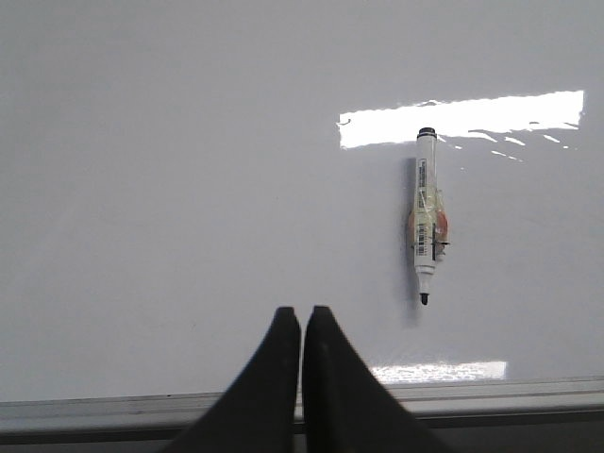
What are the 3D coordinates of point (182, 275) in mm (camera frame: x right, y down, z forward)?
(-89, 50, 346)

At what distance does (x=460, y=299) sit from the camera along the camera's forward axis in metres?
0.341

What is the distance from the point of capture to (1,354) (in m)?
0.323

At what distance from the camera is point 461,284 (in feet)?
1.131

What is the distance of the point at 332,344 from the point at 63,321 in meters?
0.301

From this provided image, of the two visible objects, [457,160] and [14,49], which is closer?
[457,160]

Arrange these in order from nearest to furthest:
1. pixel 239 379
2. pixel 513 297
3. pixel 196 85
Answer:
1. pixel 239 379
2. pixel 513 297
3. pixel 196 85

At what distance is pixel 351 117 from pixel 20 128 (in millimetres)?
278

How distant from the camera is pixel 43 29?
17.04 inches

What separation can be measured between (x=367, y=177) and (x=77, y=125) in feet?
0.809

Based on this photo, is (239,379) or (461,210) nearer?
(239,379)

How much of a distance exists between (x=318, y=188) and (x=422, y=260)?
10.0 cm

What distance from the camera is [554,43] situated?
42.4 cm

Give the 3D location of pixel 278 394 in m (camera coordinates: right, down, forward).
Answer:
(-0.004, 0.030, 0.076)

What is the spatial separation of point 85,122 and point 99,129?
0.015 metres

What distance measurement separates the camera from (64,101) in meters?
0.404

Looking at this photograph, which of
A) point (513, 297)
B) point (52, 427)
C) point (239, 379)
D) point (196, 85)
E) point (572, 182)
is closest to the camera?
point (239, 379)

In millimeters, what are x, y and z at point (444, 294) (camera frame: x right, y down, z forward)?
(104, 64, 342)

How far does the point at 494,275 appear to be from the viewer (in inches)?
13.67

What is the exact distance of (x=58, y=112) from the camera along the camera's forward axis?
0.400m

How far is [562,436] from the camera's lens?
324 millimetres

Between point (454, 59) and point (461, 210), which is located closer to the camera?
point (461, 210)

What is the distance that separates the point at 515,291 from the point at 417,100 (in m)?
0.175
